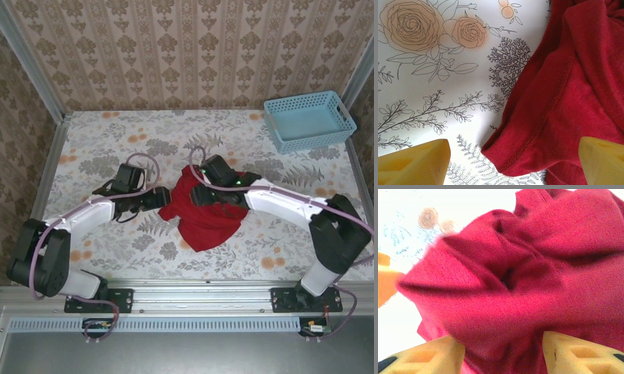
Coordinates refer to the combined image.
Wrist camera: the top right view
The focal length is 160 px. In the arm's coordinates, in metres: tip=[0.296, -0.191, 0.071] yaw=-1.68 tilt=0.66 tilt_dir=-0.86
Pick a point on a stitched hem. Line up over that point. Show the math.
Stitched hem: at (542, 123)
Spot straight below the gripper: (485, 126)
Offset right in the picture ≈ 0.033 m
Offset up in the picture ≈ 0.007 m
Picture right, in the arm's axes = (cos(yaw), sin(yaw)) = (cos(-1.68), sin(-1.68)) = (-0.109, -0.994)
Picture up, in the arm's axes = (-sin(yaw), cos(yaw)) = (0.994, -0.109)
Move = offset right * picture right + offset up * picture up = 0.033 * (-0.109, -0.994) + 0.007 * (0.994, -0.109) = (0.003, -0.034) m
New position = tip + move = (0.296, -0.191) + (0.003, -0.034) = (0.299, -0.225) m
Length of the move = sqrt(0.003^2 + (-0.034)^2) = 0.034 m
Already lined up (within 0.02 m)? 0.034 >= 0.02, so no
